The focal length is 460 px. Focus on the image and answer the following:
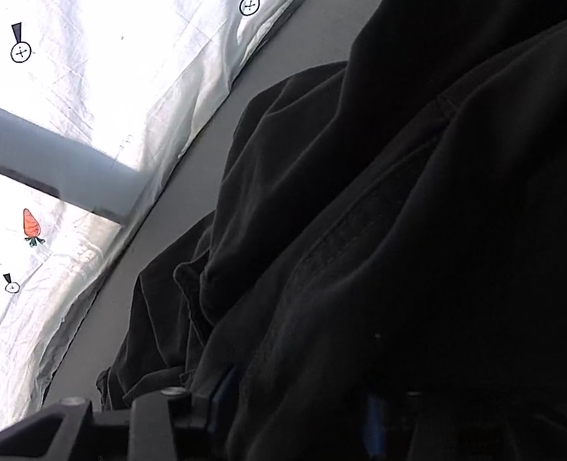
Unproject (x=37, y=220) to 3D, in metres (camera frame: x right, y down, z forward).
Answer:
(-0.364, -0.020, 0.614)

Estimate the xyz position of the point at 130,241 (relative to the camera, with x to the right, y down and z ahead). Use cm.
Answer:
(-22.7, 1.4, 65.7)

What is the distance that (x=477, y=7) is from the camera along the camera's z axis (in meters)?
0.129

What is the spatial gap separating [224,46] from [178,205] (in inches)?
8.14

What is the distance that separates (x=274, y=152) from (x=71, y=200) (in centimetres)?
54.5

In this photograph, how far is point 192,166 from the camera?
1.873 ft

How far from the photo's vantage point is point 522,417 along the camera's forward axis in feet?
0.247

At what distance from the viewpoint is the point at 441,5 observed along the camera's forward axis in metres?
0.131

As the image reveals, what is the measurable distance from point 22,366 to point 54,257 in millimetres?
310

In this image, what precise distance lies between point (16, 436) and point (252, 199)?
10.1 cm

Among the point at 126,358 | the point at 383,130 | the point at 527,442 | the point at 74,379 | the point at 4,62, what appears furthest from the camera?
the point at 74,379

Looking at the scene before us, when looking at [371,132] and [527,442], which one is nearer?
[527,442]

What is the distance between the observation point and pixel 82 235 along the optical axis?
65.2 centimetres

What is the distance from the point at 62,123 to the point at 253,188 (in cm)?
49.2

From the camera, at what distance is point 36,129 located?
0.529 m

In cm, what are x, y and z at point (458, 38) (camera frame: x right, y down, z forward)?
(5.5, -6.2, 13.0)

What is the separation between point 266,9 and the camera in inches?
20.48

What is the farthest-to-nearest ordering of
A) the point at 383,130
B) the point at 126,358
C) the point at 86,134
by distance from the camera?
the point at 86,134 → the point at 126,358 → the point at 383,130

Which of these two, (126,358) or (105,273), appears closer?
(126,358)

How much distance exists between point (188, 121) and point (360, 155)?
0.485m

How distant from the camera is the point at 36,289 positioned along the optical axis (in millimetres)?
696

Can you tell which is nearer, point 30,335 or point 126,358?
point 126,358

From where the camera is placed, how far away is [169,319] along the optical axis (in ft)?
1.147
